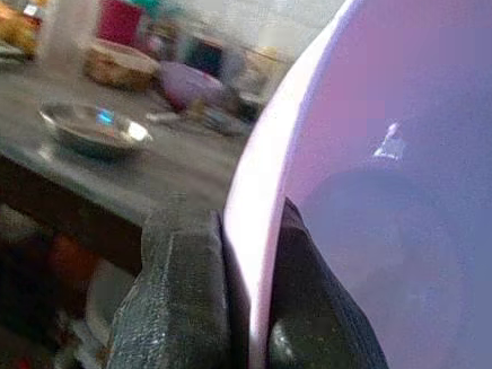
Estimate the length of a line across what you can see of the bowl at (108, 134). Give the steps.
Actual size ~ 12.2 cm
Edges: (44, 121), (147, 142)
Apparent size = sqrt((147 - 44)**2 + (142 - 121)**2) = 105 px
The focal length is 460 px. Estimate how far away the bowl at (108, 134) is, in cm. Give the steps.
Distance from the camera = focal length * actual size / apparent size = 460 * 12.2 / 105 = 53.4 cm
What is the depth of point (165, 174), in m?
0.551
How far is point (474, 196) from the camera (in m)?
0.140
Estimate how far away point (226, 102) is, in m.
1.006
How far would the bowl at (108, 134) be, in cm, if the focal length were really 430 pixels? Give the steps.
Distance from the camera = focal length * actual size / apparent size = 430 * 12.2 / 105 = 50.0 cm
